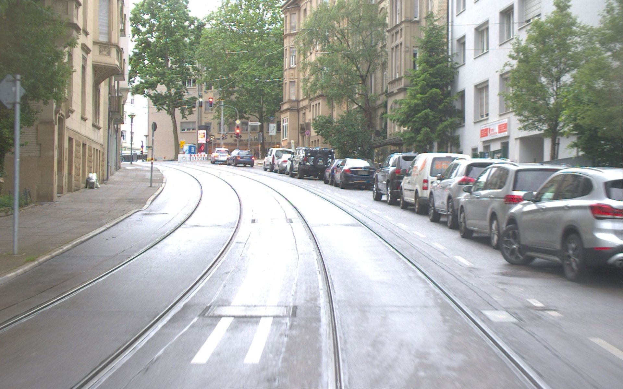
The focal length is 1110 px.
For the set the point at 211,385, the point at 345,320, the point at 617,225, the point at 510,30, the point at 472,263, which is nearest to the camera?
the point at 211,385

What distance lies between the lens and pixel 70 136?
40488 mm

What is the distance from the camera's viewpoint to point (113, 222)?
2703 cm

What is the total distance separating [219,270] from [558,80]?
21.2m

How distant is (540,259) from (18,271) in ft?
26.5

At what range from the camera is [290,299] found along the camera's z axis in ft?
42.2

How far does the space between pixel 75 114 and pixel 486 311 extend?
30.7 meters

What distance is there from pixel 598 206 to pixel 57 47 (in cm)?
2163

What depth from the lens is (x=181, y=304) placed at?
12.5 m

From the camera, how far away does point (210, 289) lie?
14.1 m

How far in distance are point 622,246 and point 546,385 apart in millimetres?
7180

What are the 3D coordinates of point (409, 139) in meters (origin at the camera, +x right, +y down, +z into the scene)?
(6.02, -3.05, 66.97)

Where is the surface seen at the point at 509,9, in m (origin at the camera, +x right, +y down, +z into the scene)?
(9.26, -8.33, 51.47)

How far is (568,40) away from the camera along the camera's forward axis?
113 feet

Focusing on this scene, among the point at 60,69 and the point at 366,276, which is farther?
the point at 60,69

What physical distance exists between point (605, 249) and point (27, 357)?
8487mm

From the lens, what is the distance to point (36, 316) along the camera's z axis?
11.7 metres

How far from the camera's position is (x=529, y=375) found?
27.1 feet

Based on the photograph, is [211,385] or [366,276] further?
[366,276]

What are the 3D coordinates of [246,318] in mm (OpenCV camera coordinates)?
(-629, 1280, 11148)

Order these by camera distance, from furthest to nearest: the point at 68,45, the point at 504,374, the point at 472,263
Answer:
the point at 68,45 > the point at 472,263 > the point at 504,374

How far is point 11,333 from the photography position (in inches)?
415

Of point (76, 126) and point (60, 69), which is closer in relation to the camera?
point (60, 69)
